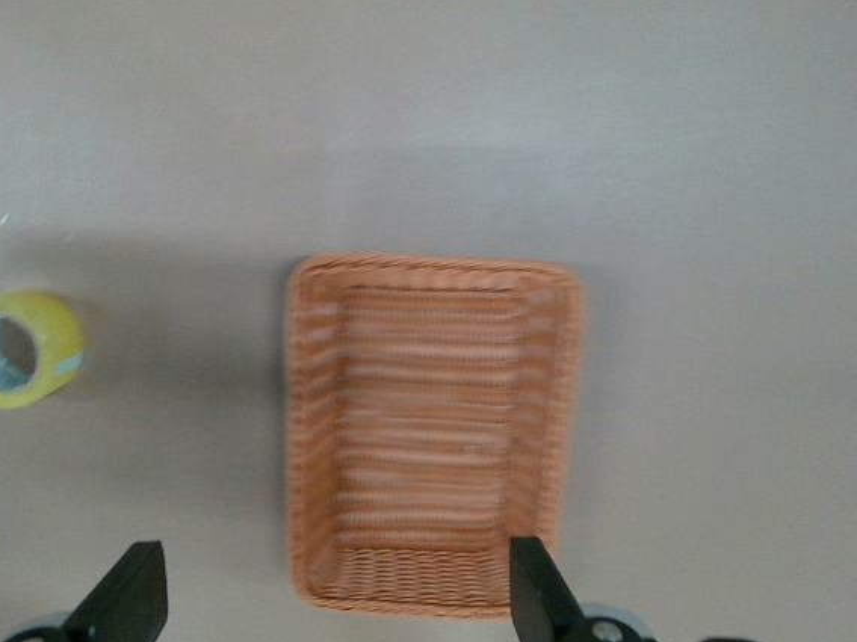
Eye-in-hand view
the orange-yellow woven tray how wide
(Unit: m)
0.246 m.

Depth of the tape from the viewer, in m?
0.583 m.

